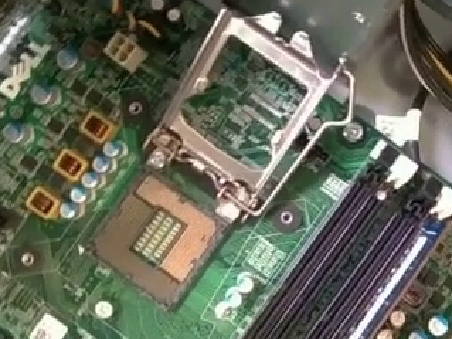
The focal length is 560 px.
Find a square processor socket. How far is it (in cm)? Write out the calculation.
Location: (159, 239)
Opposite edges: (117, 209), (200, 269)
Size in the image = √((200 - 117)² + (269 - 209)²) = 102 px
Actual size ≈ 4.1 cm
Depth = focal length × actual size / size in the image = 560 × 4.1 / 102 = 22.5 cm
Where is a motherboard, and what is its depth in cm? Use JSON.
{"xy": [54, 288], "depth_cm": 22.7}
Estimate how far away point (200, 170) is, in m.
0.218
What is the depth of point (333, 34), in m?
0.183
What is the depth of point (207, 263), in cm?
22.7
